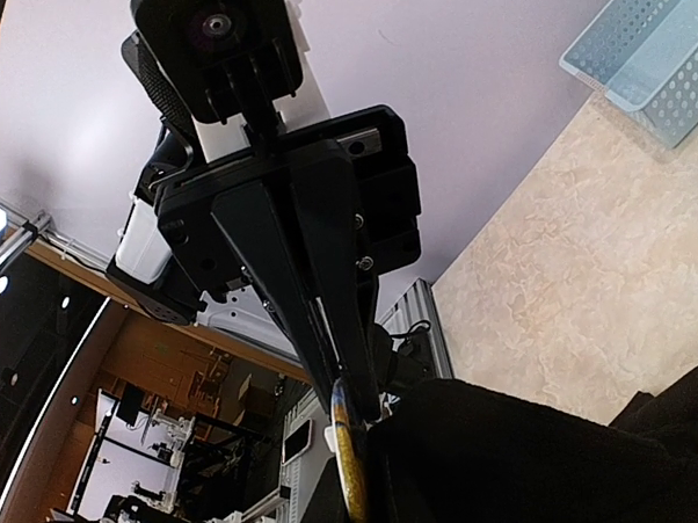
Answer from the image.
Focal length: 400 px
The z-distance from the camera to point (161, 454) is 2927 mm.
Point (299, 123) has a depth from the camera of 144 mm.
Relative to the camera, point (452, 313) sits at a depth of 590 mm.
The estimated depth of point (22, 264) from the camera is 3081 mm.
